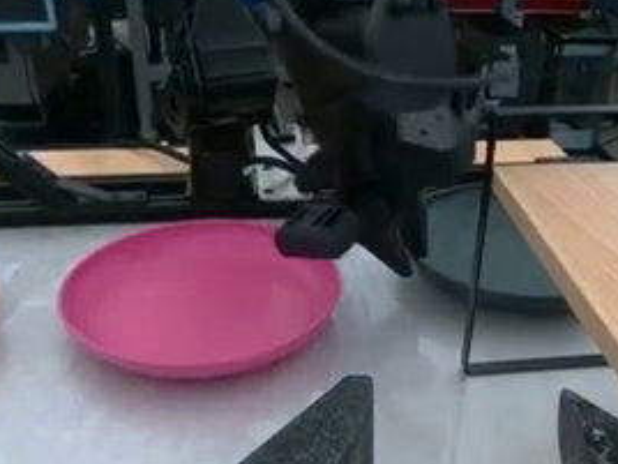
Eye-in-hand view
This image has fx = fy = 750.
Q: Please tell me the depth of point (144, 38) as seen from the camera.
A: 267.7 cm B: 144.0 cm C: 497.9 cm
A: A: 267.7 cm
Q: Tell me the distance from the viewpoint to point (201, 257).
A: 59.4 cm B: 98.2 cm
A: A: 59.4 cm
Q: Is distance camera to point (462, 448) smaller than 20 cm?
A: No B: Yes
A: A: No
Q: Say the depth of point (74, 121).
A: 152.4 cm B: 284.6 cm
A: B: 284.6 cm
Q: How far from the camera would you say point (227, 79) is?
A: 61.0 cm B: 124.3 cm C: 253.3 cm
A: A: 61.0 cm
